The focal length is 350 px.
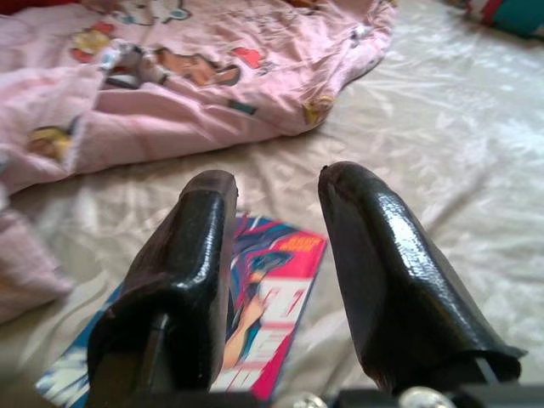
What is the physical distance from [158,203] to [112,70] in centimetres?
19.7

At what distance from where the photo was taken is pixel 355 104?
21.12 inches

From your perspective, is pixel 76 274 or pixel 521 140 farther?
pixel 521 140

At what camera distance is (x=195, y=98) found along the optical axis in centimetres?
41.9

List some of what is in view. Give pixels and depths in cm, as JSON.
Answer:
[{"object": "book", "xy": [272, 289], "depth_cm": 28.4}]

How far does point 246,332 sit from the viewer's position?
0.845 feet

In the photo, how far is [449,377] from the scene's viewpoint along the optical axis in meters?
0.065

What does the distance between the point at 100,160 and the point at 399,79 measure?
0.512 metres

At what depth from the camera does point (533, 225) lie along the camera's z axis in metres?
0.372

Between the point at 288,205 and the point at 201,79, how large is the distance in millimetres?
264

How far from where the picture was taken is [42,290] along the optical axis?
26.1cm

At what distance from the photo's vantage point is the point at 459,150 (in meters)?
0.468

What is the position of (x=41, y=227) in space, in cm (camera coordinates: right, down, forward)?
(-21.9, 2.5, 32.6)

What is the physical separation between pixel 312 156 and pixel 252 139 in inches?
3.12

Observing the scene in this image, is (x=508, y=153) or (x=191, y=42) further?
(x=191, y=42)

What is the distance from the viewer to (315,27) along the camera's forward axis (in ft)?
2.366

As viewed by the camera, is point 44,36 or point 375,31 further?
point 375,31

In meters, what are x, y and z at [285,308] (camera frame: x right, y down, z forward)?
(0.012, 0.086, 0.272)
